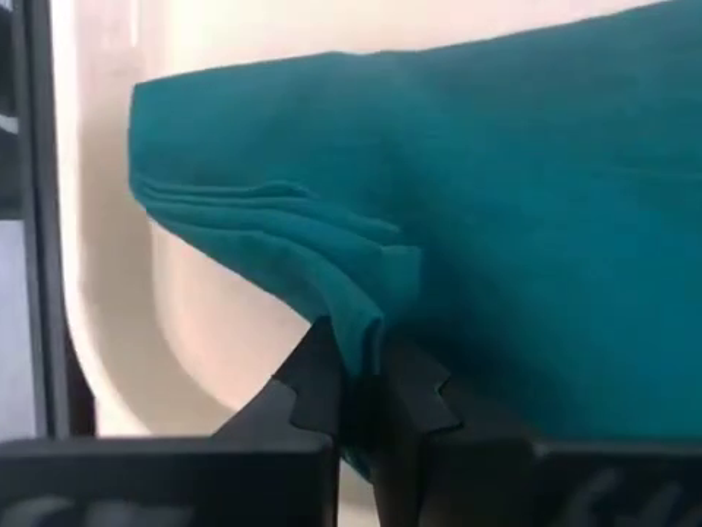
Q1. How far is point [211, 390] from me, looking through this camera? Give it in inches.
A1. Around 6.3 inches

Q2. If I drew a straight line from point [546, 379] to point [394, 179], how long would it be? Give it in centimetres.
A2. Around 5.8 centimetres

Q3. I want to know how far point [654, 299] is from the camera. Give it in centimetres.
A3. Around 10.7 centimetres

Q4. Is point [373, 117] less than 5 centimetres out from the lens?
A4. No

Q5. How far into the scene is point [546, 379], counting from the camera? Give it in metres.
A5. Around 0.112 metres

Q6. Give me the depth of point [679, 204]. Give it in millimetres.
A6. Around 105 millimetres

